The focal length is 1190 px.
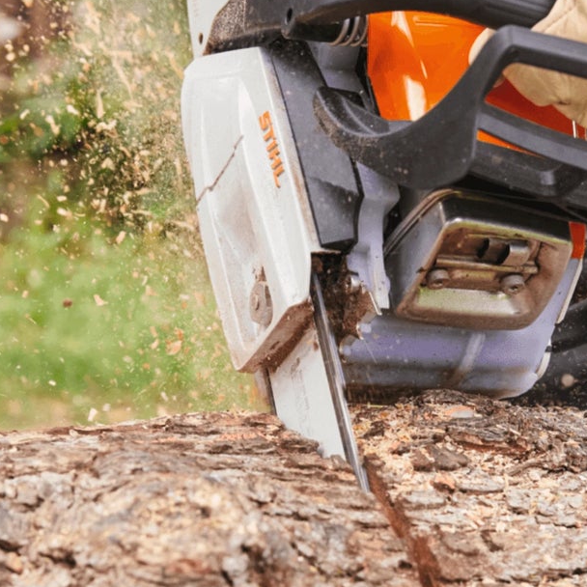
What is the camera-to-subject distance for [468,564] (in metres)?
1.23

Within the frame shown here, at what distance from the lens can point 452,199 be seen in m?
1.28

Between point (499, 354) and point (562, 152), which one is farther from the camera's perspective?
point (499, 354)

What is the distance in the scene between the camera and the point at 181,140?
111 inches

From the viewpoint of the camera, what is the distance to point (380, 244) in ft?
4.58

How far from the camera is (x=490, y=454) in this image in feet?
4.59

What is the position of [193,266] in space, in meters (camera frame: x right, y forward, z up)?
(-0.24, 2.84, 0.06)

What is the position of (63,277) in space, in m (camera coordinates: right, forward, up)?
(-0.64, 3.35, 0.04)

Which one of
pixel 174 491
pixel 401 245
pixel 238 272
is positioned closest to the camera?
pixel 174 491

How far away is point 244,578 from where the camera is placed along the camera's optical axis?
1083mm

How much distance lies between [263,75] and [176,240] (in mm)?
1422

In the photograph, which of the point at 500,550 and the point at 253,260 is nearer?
the point at 500,550

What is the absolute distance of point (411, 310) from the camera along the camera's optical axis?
1.38m

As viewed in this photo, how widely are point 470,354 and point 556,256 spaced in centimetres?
19

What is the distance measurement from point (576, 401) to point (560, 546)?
1.09m

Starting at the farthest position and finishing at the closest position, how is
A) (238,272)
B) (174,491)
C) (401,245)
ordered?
(238,272) → (401,245) → (174,491)

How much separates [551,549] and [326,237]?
17.2 inches

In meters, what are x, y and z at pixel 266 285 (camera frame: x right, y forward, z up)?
(-0.03, 1.53, 0.01)

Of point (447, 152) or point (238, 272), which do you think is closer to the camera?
point (447, 152)

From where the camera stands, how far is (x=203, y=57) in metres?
1.84

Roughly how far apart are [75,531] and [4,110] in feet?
8.90

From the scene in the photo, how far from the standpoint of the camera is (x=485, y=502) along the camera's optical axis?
132 cm

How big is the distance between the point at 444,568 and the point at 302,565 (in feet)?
0.58
